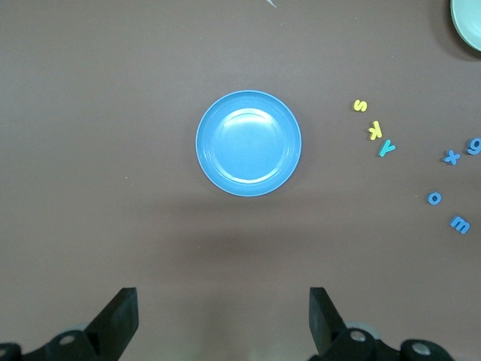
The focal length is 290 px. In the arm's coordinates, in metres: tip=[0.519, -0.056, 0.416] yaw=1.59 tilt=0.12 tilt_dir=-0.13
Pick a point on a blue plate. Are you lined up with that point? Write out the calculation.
Blue plate: at (248, 142)
Spot straight below the gripper: (241, 172)
Error right in the image ≈ 0.015 m
Error up in the image ≈ 0.058 m
Image right, in the arm's axes = (cos(yaw), sin(yaw)) = (cos(1.59), sin(1.59)) = (-0.019, 1.000)
Image up, in the arm's axes = (-sin(yaw), cos(yaw)) = (-1.000, -0.019)
Move = error right · image right + error up · image up = 0.015 · (-0.019, 1.000) + 0.058 · (-1.000, -0.019) = (-0.058, 0.014) m
Goal = tip + move = (0.519, -0.056) + (-0.058, 0.014) = (0.461, -0.042) m
Distance to move = √((-0.058)² + 0.014²) = 0.060 m
Lined up (within 0.02 m)? 0.060 ≥ 0.02, so no
